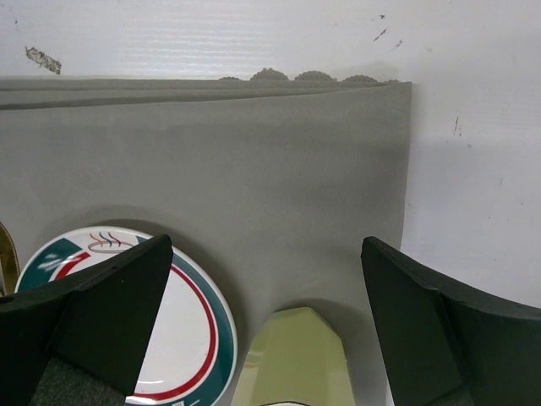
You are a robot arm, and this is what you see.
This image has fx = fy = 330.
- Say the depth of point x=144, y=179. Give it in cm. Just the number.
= 26.6
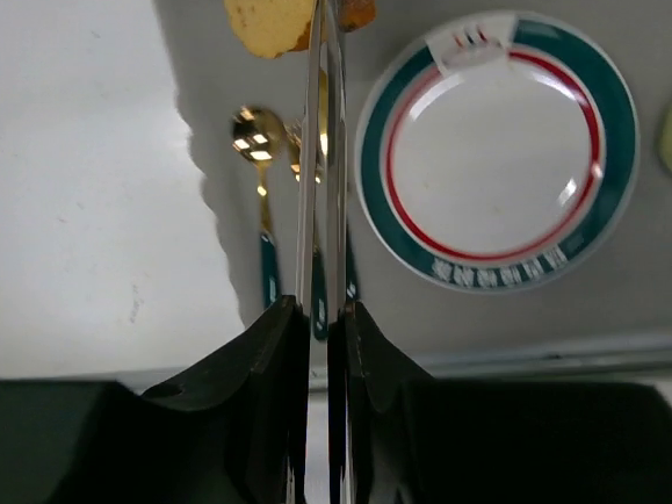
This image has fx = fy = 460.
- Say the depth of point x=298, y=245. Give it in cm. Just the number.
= 34.9
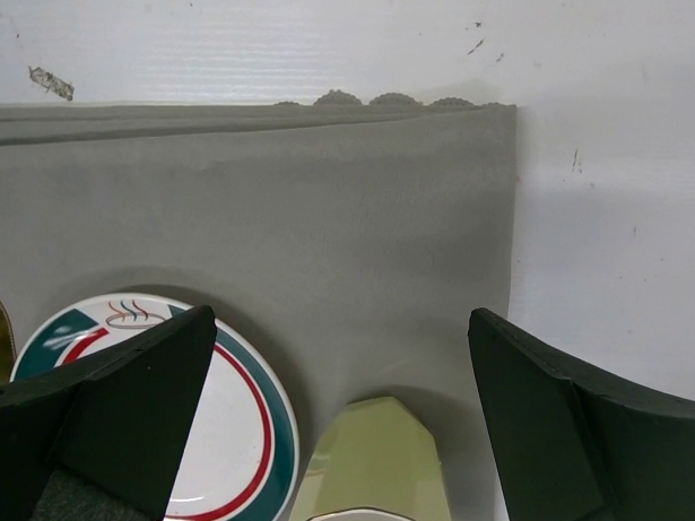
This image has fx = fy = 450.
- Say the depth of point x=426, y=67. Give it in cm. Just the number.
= 24.9
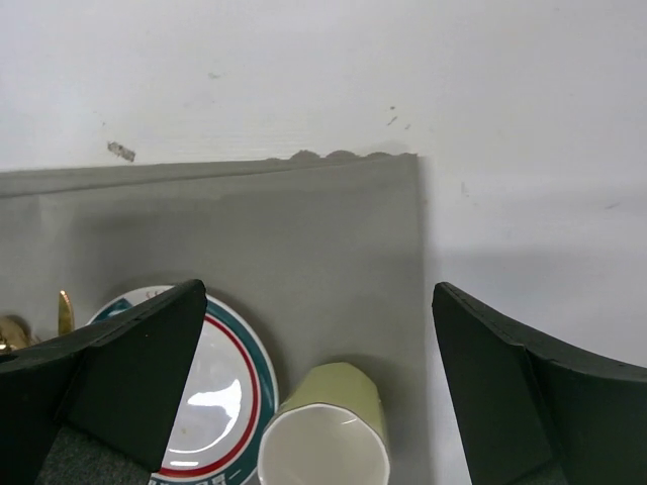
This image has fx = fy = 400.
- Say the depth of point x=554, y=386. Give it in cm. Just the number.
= 6.4
